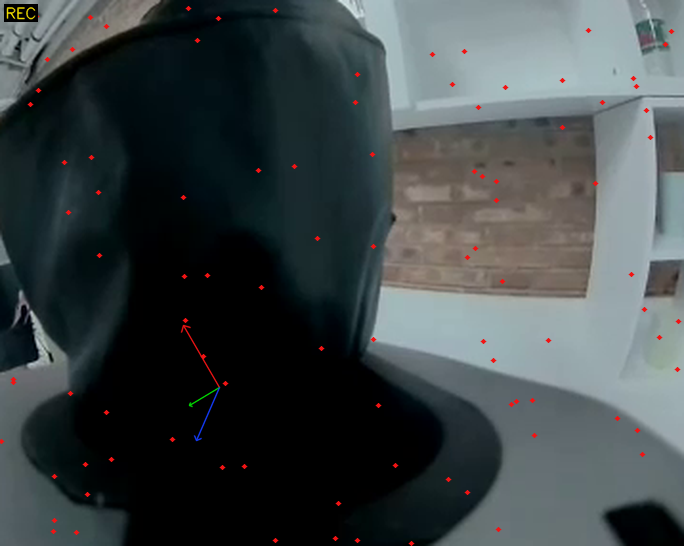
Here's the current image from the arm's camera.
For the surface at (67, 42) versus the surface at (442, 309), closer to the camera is the surface at (442, 309).
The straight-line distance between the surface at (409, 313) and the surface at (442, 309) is 80 millimetres.
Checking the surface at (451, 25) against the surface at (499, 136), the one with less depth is the surface at (451, 25).
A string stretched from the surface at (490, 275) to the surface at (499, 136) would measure 355 millimetres.
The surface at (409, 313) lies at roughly 772 millimetres from the camera.
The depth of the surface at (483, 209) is 748 millimetres.
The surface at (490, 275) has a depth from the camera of 797 millimetres.
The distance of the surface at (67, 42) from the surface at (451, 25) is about 2607 millimetres.
